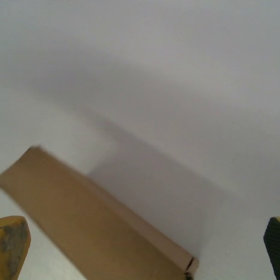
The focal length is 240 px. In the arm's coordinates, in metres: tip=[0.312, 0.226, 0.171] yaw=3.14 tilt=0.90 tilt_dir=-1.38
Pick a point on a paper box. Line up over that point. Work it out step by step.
Paper box: at (89, 232)
Going straight down, the gripper lands at: (184, 239)
Error right in the picture ≈ -0.052 m
Error up in the picture ≈ 0.002 m
Picture right, in the arm's axes = (cos(yaw), sin(yaw)) = (cos(3.14), sin(3.14)) = (-1.000, 0.002)
Picture up, in the arm's axes = (-sin(yaw), cos(yaw)) = (-0.002, -1.000)
Move = error right * picture right + error up * picture up = -0.052 * (-1.000, 0.002) + 0.002 * (-0.002, -1.000) = (0.052, -0.002) m
Target = tip + move = (0.312, 0.226) + (0.052, -0.002) = (0.364, 0.224) m
Distance to move = sqrt(0.052^2 + (-0.002)^2) = 0.052 m
Lined up before the move (within 0.02 m)? 0.052 >= 0.02, so no
